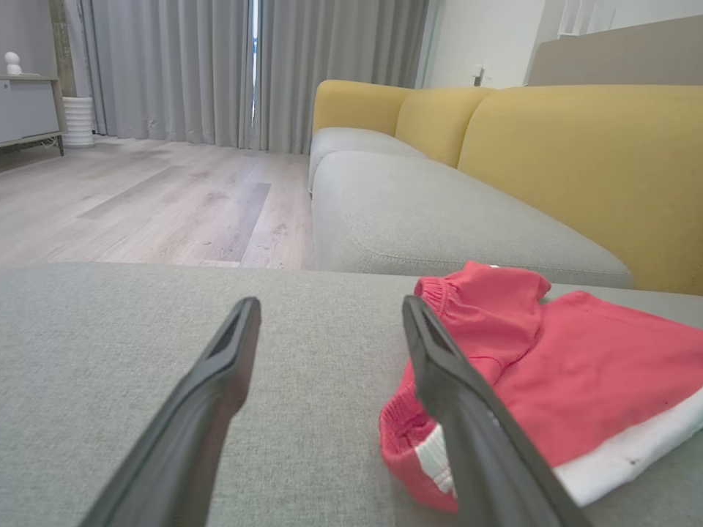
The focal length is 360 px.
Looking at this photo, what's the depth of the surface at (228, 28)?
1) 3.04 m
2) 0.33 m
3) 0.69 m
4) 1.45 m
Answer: 1
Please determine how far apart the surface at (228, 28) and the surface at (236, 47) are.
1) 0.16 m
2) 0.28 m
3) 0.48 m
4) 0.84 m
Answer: 1
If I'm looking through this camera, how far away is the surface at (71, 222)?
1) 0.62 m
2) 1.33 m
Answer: 2
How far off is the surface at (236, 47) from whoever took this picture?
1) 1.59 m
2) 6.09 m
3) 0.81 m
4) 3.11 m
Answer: 4
